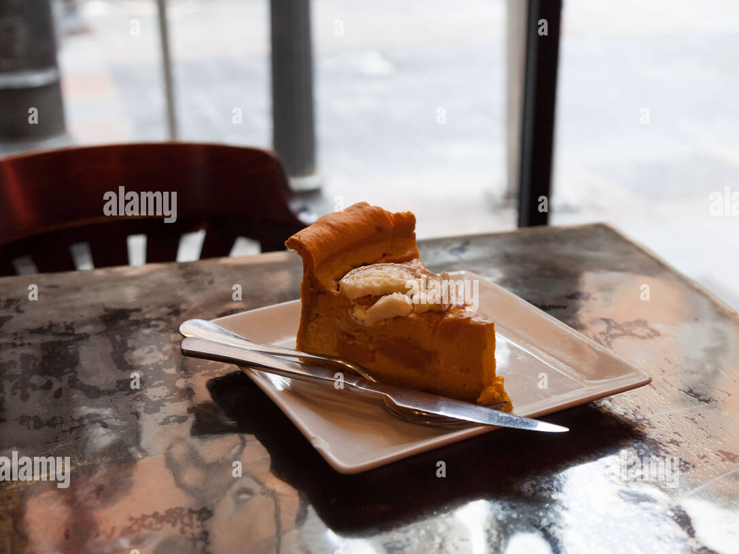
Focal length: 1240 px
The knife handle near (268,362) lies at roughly 0.620m from the camera.
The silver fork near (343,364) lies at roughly 0.624m from the camera.
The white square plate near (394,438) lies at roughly 0.585m from the camera.
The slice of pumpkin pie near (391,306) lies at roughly 0.611m from the camera.
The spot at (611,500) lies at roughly 0.557m from the camera.
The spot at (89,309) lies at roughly 0.720m from the camera.
